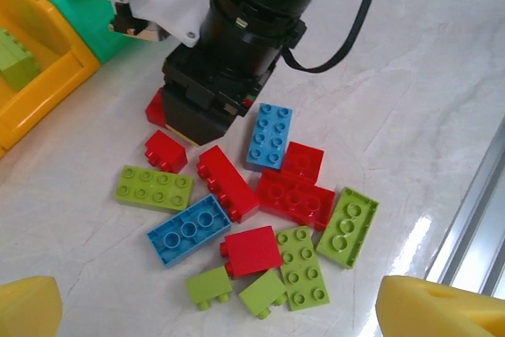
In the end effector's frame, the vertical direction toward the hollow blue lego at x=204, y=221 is down.
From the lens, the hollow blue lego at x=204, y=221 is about 29.3 cm away.
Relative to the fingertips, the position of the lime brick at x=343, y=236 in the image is higher.
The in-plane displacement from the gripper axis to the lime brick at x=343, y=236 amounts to 10.6 cm right and 11.0 cm down.
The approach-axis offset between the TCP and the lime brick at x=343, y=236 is 16.5 cm.
